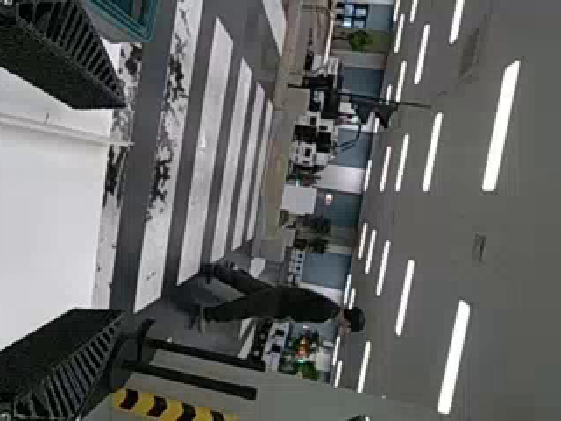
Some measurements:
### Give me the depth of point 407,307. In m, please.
about 6.20 m

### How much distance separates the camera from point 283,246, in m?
about 7.07 m

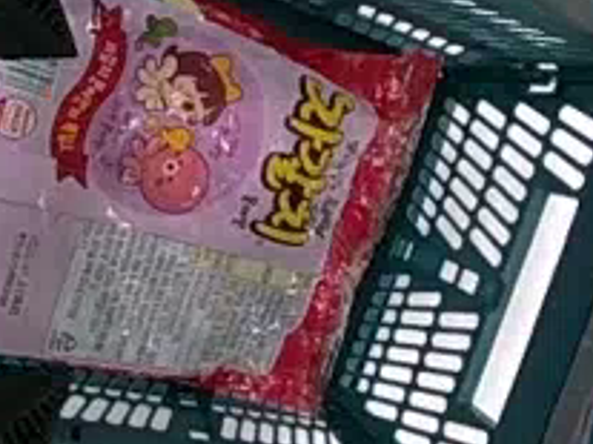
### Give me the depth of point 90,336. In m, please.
about 0.25 m

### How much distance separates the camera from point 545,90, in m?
about 0.25 m

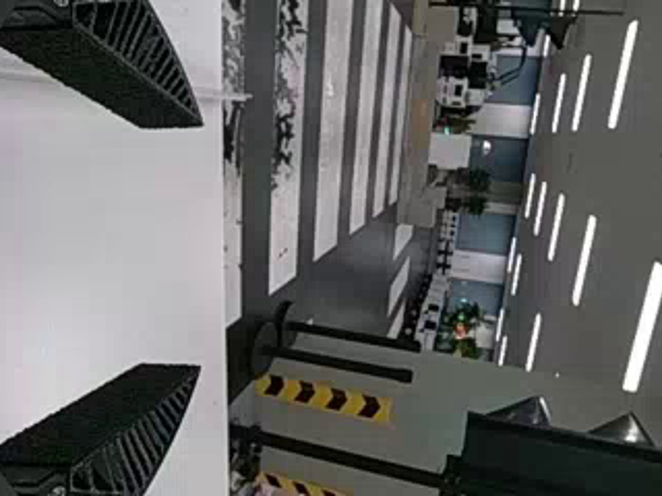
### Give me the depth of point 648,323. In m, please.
about 3.62 m

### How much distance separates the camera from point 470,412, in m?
about 1.65 m

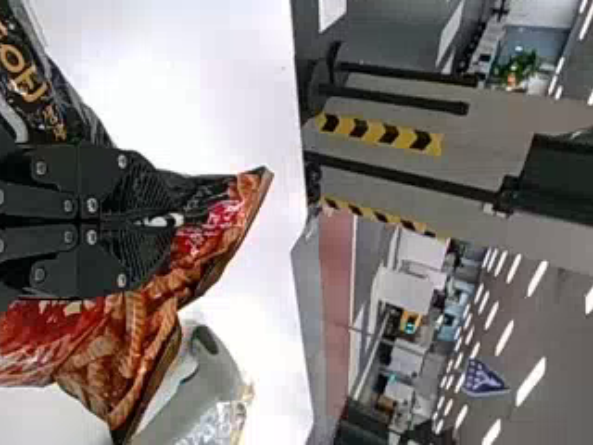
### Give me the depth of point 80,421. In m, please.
about 0.39 m

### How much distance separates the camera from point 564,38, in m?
about 11.59 m

